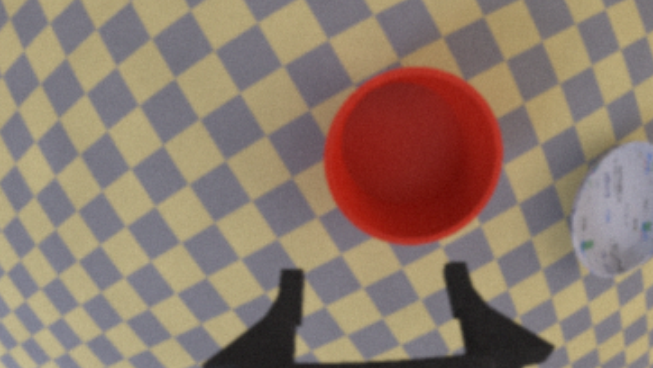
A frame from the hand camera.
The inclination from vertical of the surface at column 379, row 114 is 90 degrees.
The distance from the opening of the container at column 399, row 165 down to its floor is 1.7in.
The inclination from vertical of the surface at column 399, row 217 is 8 degrees.
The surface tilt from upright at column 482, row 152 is 7 degrees.
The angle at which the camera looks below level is 73 degrees.
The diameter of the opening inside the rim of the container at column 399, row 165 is 3.4in.
